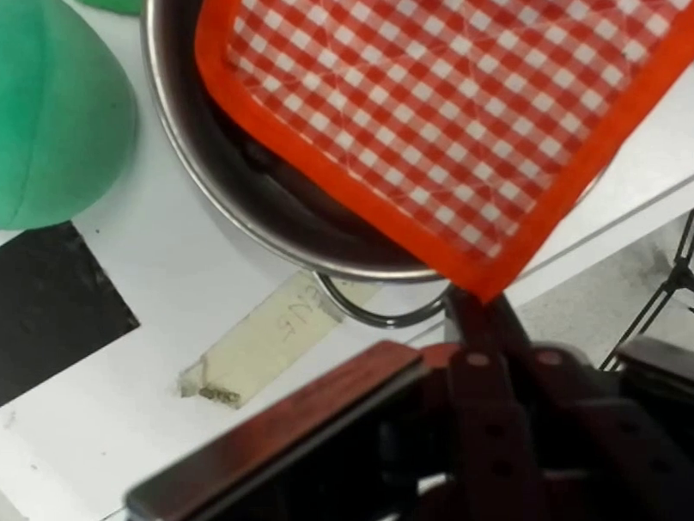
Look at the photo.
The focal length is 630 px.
**Question:** When you look at this picture and think about how far things are from the camera, which would you say is nearer, the spot at (343, 297) or the spot at (75, 278)?
**Answer:** the spot at (343, 297)

**Question:** How far off is the spot at (367, 40) from whoever took this picture?
**Answer:** approx. 151 mm

**Question:** how far between the spot at (604, 352) and the spot at (688, 334)
**Answer:** approx. 157 mm

**Question:** What distance separates the spot at (75, 278) from the spot at (455, 81)?
**Answer:** approx. 153 mm

**Question:** Estimate the distance between the camera and the spot at (604, 352).
**Answer:** approx. 1197 mm

**Question:** Give the depth of the spot at (688, 334) relative to the camera.
**Answer:** approx. 1167 mm

**Question:** Compute the depth of the spot at (354, 366) in camera coordinates.
**Answer:** approx. 126 mm

**Question:** What's the spatial distance between the spot at (367, 40) and the spot at (354, 366)?
**Answer:** approx. 78 mm

